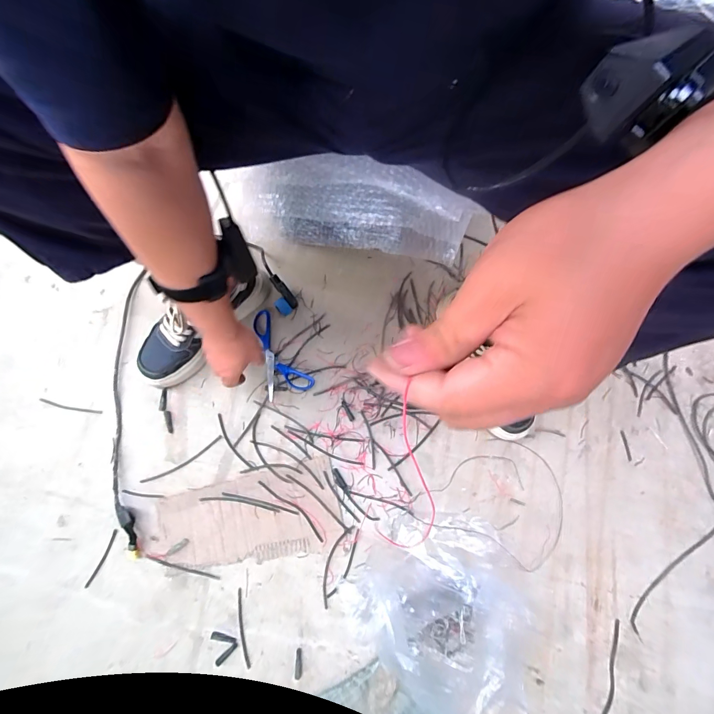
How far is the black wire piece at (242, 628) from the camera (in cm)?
58.2
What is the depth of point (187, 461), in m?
0.631
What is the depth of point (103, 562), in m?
0.601
